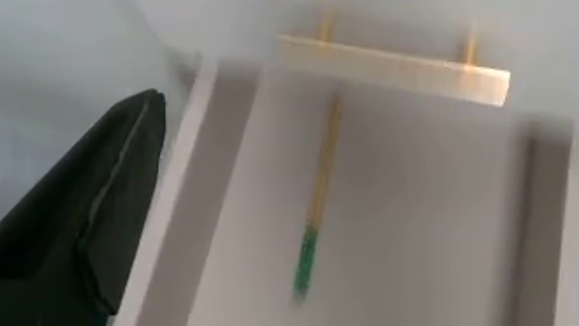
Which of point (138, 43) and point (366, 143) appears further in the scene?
point (366, 143)

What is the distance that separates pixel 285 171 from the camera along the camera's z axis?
0.603 metres

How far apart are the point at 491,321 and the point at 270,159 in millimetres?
269

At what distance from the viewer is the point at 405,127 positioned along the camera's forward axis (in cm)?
60.4

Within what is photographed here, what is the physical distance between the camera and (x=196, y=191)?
1.691 feet

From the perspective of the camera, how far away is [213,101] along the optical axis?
51.0cm

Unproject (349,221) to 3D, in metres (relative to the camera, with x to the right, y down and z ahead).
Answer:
(0.061, 0.058, 0.582)

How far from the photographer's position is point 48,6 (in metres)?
0.395

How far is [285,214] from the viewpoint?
1.943 ft

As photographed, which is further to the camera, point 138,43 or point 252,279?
point 252,279

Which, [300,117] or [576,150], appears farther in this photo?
[300,117]

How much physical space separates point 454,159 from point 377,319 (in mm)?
178

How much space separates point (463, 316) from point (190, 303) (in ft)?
0.861

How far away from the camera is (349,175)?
59.5 cm

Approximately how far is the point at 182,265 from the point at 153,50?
0.643 feet

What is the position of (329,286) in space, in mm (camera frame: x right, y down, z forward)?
(40, 119, 569)

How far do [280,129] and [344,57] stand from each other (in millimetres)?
257

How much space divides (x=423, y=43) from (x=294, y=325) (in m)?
0.334

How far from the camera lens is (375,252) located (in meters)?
0.570

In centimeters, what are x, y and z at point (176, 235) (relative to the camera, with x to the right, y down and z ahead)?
(-9.3, 6.0, 49.8)

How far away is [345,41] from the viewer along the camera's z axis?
13.94 inches
